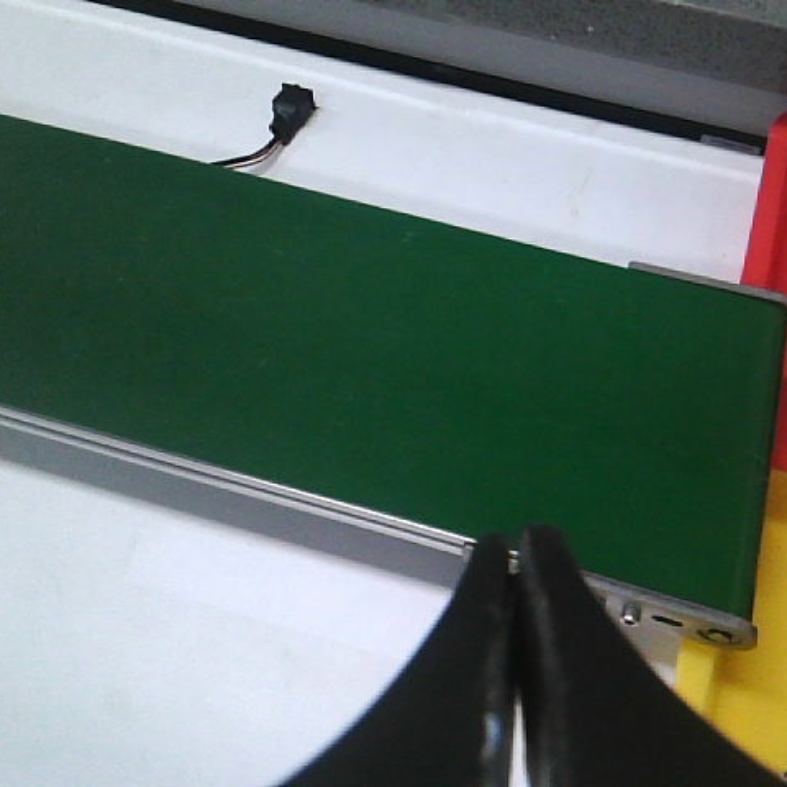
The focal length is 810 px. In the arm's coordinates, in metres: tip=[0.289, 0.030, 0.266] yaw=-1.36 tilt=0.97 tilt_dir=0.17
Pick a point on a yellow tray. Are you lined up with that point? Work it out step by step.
Yellow tray: pixel (764, 720)
Where the gripper would land if lowered straight down: below the image
Offset right in the image ≈ 0.109 m
Offset up in the image ≈ 0.034 m
Image right, in the arm's axes = (cos(yaw), sin(yaw)) = (cos(-1.36), sin(-1.36)) = (0.209, -0.978)
Image up, in the arm's axes = (-sin(yaw), cos(yaw)) = (0.978, 0.209)
Move = offset right × image right + offset up × image up = 0.109 × (0.209, -0.978) + 0.034 × (0.978, 0.209) = (0.056, -0.099) m
New position = tip + move = (0.289, 0.030) + (0.056, -0.099) = (0.345, -0.069) m
Length of the move = √(0.056² + (-0.099)²) = 0.114 m
Lined up (within 0.02 m)? 0.114 ≥ 0.02, so no
